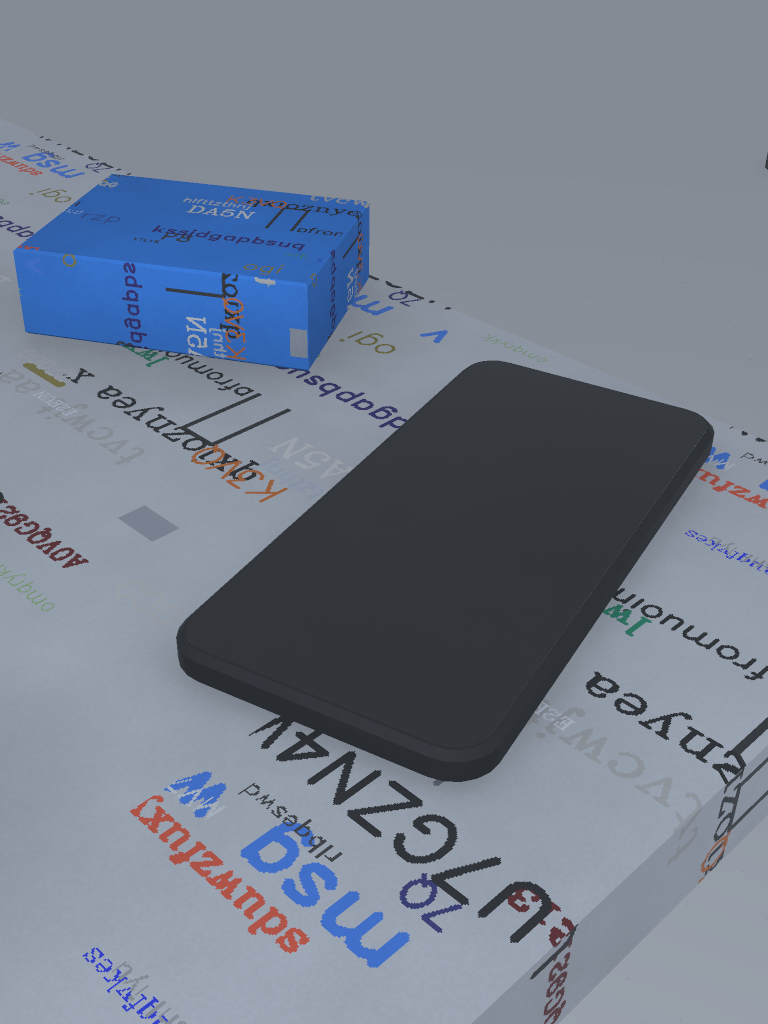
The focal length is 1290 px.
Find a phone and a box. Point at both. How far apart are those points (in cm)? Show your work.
Phone: at (451, 568), depth ≈ 27.7 cm
Box: at (197, 270), depth ≈ 36.0 cm
Offset across the image ≈ 10.4 cm
Depth offset = 36.0 − 27.7 = 8.3 cm
Total distance = √(offset across the image² + depth offset²) = √(10.4² + 8.3²) = 13.3 cm
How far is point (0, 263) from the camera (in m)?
0.428
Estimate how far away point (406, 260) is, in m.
2.364
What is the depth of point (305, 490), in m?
0.317
